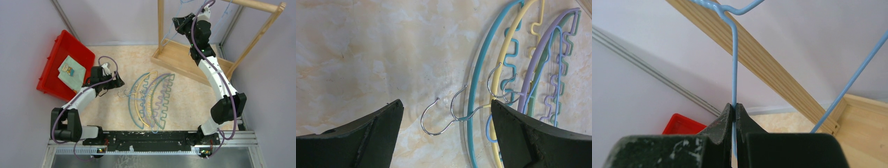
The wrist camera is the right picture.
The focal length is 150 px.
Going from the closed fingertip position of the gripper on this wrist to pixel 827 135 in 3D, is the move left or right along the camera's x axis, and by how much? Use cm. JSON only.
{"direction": "right", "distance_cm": 2.4}

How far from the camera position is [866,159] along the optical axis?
0.386m

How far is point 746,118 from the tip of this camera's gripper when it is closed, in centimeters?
4.7

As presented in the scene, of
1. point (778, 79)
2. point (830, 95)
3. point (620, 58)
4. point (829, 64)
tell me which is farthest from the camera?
point (620, 58)

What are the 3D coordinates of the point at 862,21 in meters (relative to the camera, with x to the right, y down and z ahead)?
(0.263, -0.136, 0.321)

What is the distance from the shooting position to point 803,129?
0.556 meters

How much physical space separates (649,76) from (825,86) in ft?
2.638

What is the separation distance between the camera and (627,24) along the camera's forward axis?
0.557 m

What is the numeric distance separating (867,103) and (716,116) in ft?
2.564

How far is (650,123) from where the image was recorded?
2.414 feet

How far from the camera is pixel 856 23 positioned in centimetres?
32.8

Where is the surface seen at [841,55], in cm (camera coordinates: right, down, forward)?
(27.3, -7.8, 40.1)

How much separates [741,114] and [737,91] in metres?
0.614

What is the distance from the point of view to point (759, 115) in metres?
0.762

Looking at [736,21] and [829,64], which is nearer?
[736,21]

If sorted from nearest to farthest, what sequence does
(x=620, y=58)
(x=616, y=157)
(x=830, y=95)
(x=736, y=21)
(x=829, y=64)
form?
(x=616, y=157)
(x=736, y=21)
(x=829, y=64)
(x=830, y=95)
(x=620, y=58)

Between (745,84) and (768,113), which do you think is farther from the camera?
(768,113)

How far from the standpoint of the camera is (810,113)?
387 millimetres

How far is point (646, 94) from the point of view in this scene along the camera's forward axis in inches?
29.50

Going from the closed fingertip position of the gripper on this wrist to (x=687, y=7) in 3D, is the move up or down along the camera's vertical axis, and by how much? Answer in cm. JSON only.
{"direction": "up", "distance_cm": 12.8}

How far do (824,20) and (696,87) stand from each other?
2.165ft

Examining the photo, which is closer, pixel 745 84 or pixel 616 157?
pixel 616 157

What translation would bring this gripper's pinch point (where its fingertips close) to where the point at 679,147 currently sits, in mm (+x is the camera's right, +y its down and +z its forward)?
(-9, -7, -117)

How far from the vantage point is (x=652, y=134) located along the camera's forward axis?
73.2cm

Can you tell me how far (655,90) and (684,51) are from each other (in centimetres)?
33.1

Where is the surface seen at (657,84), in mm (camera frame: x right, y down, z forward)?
(-436, -3, 794)

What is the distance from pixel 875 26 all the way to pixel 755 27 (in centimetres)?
26.6
